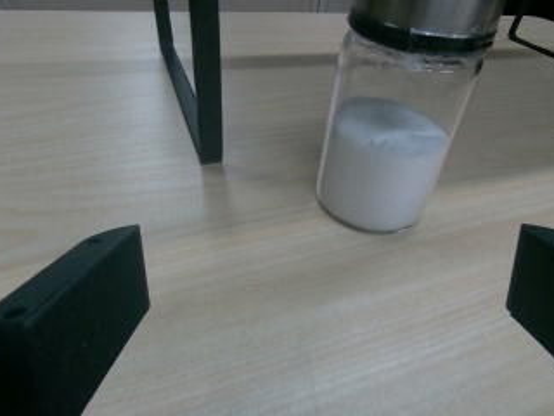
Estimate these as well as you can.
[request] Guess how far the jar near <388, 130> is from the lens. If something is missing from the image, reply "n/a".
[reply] Depth: 15.5 cm.
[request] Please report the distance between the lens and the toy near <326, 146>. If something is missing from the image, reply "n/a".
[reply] n/a
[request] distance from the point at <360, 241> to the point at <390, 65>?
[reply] Roughly 8.0 cm.
